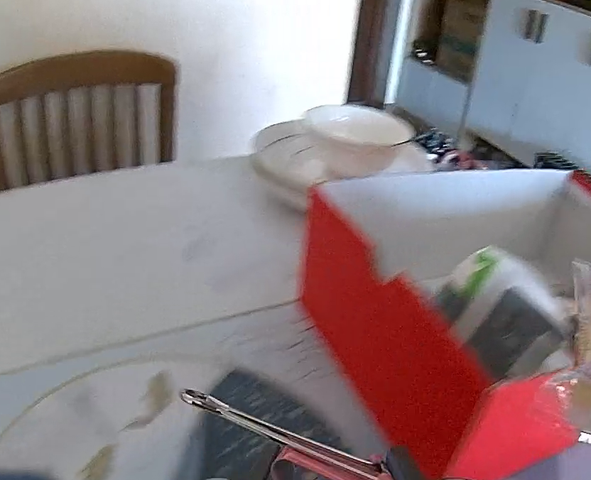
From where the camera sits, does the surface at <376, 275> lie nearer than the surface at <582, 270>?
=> No.
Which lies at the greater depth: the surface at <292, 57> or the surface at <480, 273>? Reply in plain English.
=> the surface at <292, 57>
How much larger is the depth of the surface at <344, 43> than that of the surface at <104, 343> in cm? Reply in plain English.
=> The surface at <344, 43> is 97.6 centimeters farther back.
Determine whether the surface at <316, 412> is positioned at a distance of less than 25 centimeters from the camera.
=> No.
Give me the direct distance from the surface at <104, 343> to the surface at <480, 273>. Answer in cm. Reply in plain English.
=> About 26.9 centimeters, straight-line.
